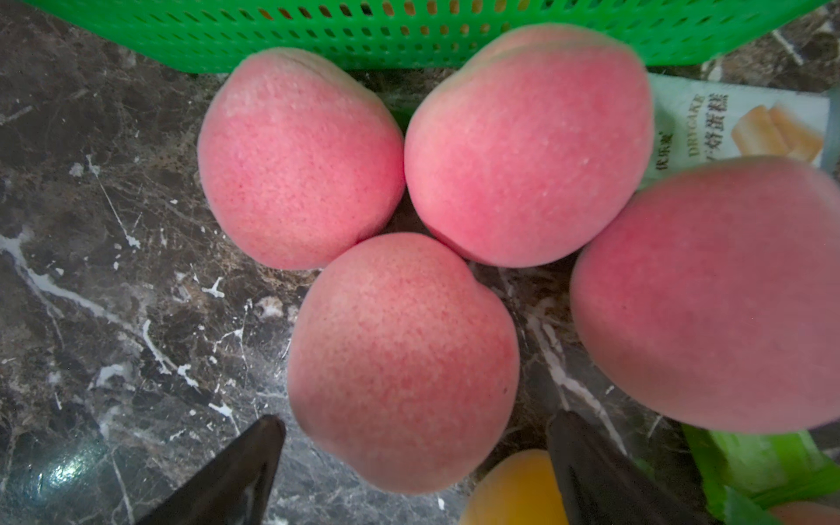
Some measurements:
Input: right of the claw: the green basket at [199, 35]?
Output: No.
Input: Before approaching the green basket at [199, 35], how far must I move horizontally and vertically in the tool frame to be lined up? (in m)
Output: 0.092 meters to the left, 0.111 meters up.
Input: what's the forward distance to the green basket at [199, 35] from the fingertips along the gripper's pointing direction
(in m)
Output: About 0.084 meters.
